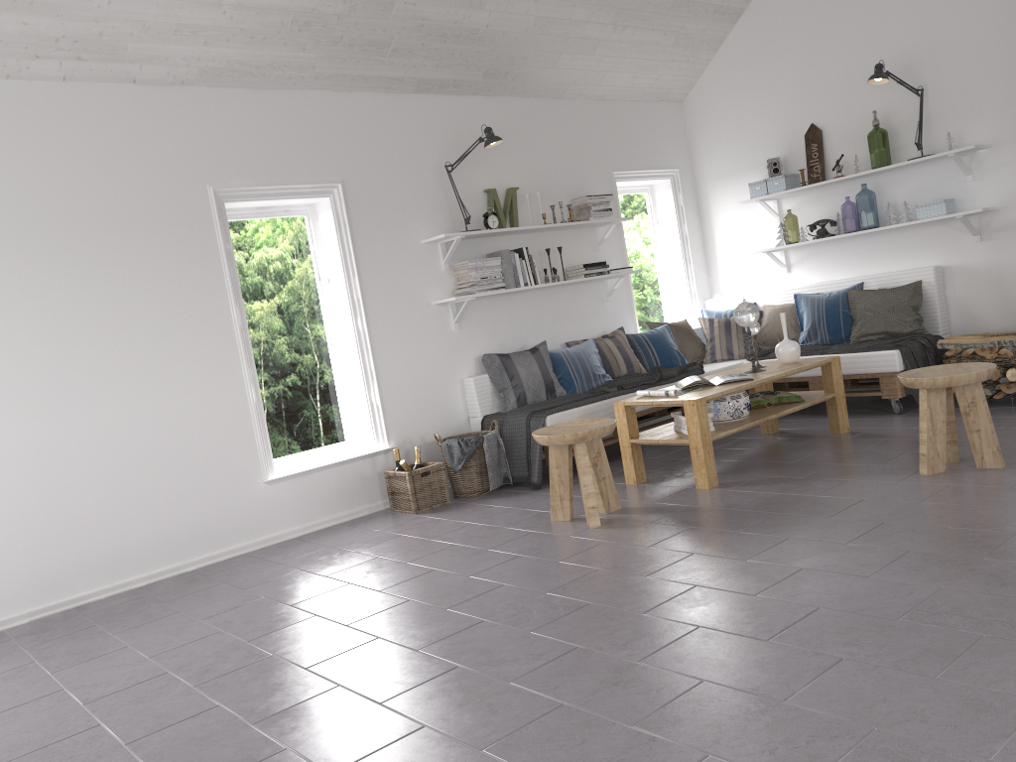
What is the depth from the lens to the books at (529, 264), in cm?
623.3
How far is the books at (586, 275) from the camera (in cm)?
666.1
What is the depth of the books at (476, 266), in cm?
603.4
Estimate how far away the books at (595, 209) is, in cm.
674.2
